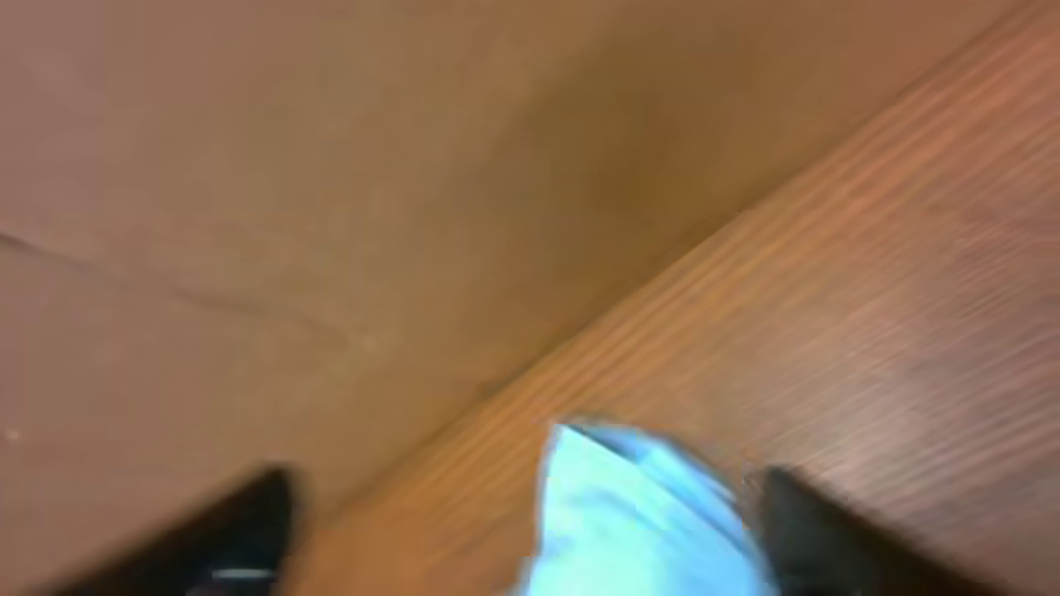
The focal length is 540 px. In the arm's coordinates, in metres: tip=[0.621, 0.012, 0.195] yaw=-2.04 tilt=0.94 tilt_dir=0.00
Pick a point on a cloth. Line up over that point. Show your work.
Cloth: at (641, 532)
Spot straight below the gripper: (751, 503)
Gap right in the picture ≈ -0.056 m
Gap up in the picture ≈ -0.014 m
Picture right, in the arm's axes = (cos(yaw), sin(yaw)) = (cos(-2.04), sin(-2.04)) = (-0.452, -0.892)
Picture up, in the arm's axes = (-sin(yaw), cos(yaw)) = (0.892, -0.452)
Move = gap right × picture right + gap up × picture up = -0.056 × (-0.452, -0.892) + (-0.014) × (0.892, -0.452) = (0.013, 0.056) m
Target = tip + move = (0.621, 0.012) + (0.013, 0.056) = (0.634, 0.068) m
Length of the move = √(0.013² + 0.056²) = 0.057 m
Lined up before the move (within 0.02 m)? 0.057 ≥ 0.02, so no
